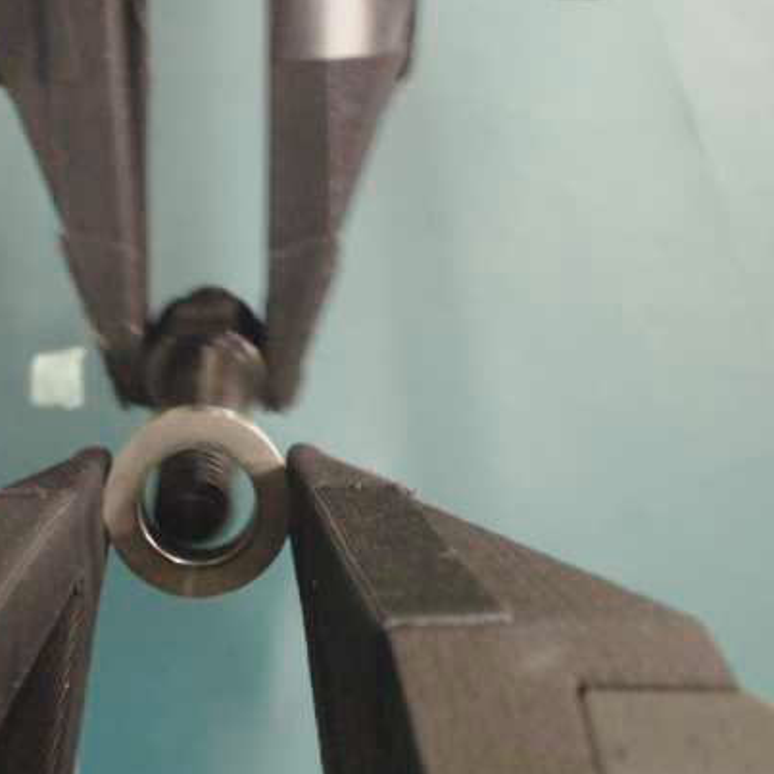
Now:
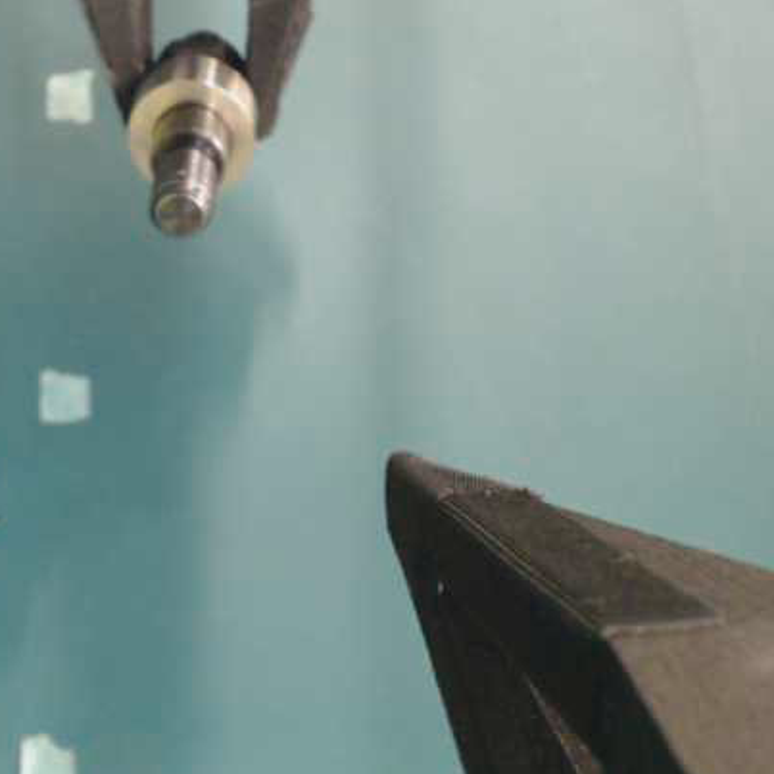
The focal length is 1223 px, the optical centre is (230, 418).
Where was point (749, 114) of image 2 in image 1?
out of view
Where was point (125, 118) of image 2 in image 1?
[120, 391]
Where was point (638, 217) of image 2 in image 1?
[712, 481]
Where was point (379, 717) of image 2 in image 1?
out of view
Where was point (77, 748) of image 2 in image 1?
out of view
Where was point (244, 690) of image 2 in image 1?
out of view
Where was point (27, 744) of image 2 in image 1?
out of view
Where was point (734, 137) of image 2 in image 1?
out of view
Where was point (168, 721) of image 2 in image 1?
out of view
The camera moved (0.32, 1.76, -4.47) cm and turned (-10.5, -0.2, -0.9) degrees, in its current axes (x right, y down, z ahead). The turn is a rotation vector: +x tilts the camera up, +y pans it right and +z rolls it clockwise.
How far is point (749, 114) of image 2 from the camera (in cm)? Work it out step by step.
Match in image 1: out of view, so can't triangulate
Depth by eye ≈ 33.0 cm
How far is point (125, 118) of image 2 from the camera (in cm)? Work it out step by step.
Match in image 1: (120, 391)
Lens distortion: small
Without the rotation = (120, 391) rotated by (10.5, 0.2, 0.9) degrees = (124, 162)
Shift in y = 162 − 118 = 44 px
Pixels from centre = 162 − 418 = -256 px
Depth = (focal length × move down − pixels from centre × move ahead) / shift = (1223 × 1.76 − (-256) × (-4.47)) / 44 = (2152.48 − 1144.32) / 44 = 1008.16 / 44 = 22.9 cm
